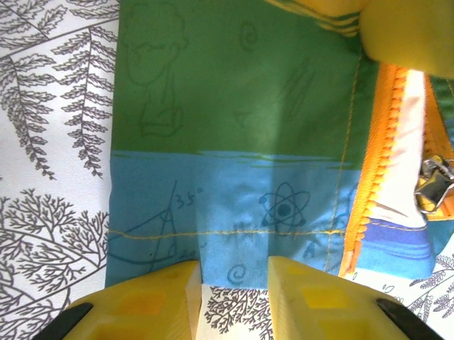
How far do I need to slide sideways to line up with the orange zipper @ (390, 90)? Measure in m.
0.058 meters right

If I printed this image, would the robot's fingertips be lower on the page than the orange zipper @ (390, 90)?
yes

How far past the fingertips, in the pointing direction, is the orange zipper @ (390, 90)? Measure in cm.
~3.5 centimeters

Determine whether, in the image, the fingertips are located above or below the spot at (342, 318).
above

